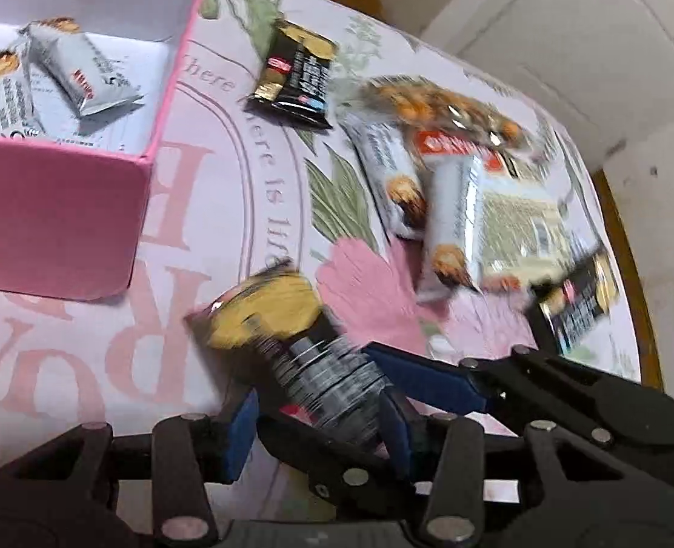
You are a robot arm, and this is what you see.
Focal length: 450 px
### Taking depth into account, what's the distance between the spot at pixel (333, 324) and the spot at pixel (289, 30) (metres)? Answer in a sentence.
The vector from the spot at pixel (333, 324) to the spot at pixel (289, 30) has a length of 0.28 m.

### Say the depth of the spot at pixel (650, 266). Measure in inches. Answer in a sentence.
In this image, the depth of the spot at pixel (650, 266) is roughly 57 in.

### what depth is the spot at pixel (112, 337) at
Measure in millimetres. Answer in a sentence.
The distance between the lens and the spot at pixel (112, 337) is 192 mm.

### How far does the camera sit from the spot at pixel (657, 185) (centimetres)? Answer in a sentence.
Measured from the camera, the spot at pixel (657, 185) is 145 cm away.

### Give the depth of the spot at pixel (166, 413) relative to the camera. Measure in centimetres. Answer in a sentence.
The z-distance from the camera to the spot at pixel (166, 413) is 19 cm.

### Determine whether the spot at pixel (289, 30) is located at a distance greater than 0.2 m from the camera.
yep

